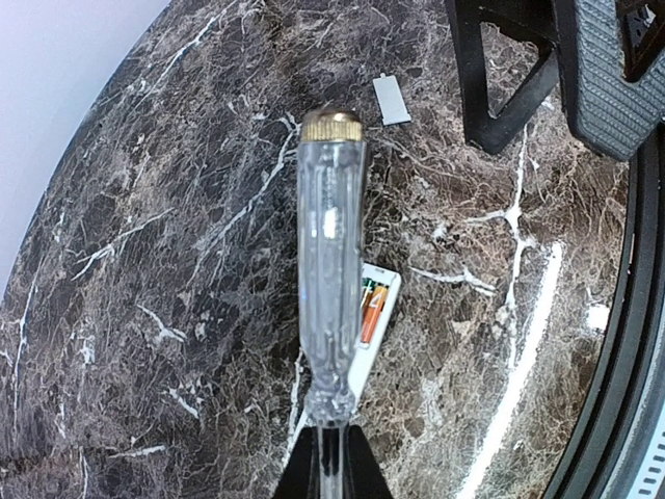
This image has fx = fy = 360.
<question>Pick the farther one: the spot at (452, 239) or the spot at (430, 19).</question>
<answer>spot at (430, 19)</answer>
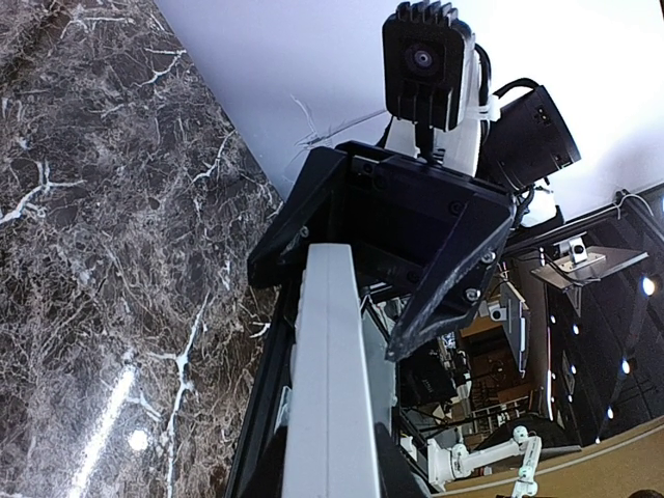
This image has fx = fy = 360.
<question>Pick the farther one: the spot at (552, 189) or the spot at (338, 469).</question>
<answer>spot at (552, 189)</answer>
